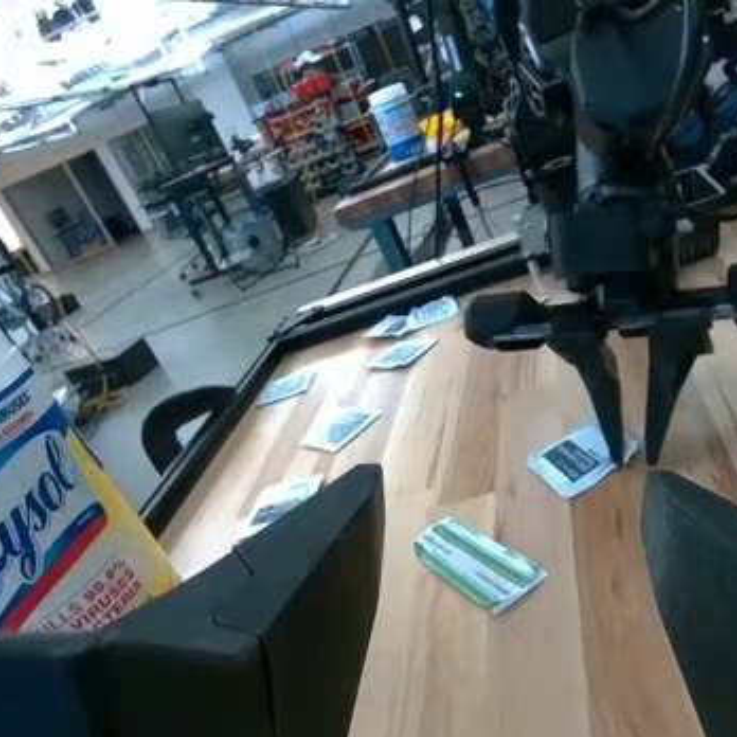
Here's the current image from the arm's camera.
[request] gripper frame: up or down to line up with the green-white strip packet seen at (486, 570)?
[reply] down
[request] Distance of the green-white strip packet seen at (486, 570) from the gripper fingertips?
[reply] 262 mm
